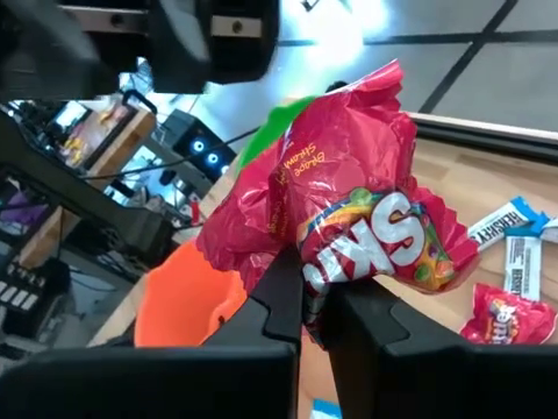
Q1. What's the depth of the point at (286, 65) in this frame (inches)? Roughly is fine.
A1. 121in

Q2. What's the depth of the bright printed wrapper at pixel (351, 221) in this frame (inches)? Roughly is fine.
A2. 3in

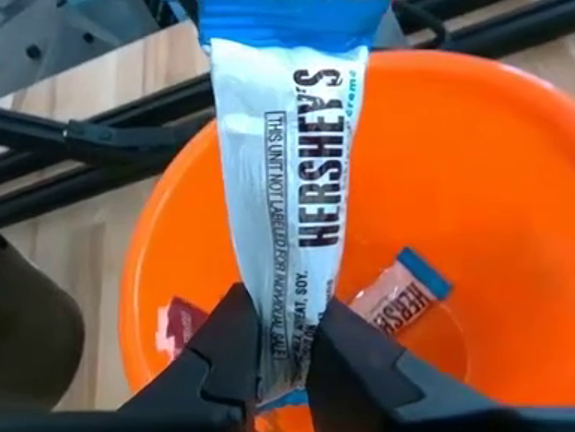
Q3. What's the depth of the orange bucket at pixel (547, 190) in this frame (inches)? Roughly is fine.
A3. 7in

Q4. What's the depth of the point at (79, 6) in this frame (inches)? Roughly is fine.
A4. 84in

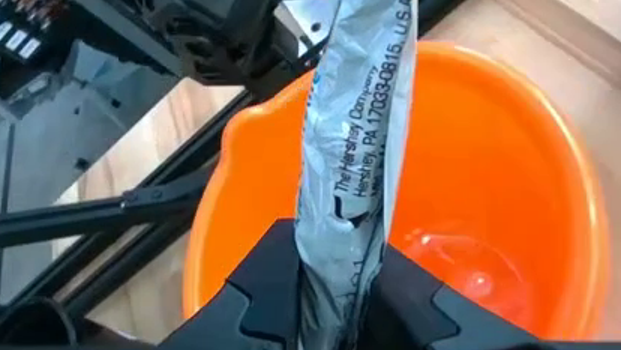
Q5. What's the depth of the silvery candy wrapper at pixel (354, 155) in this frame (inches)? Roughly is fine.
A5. 3in

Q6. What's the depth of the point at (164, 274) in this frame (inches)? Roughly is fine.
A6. 17in

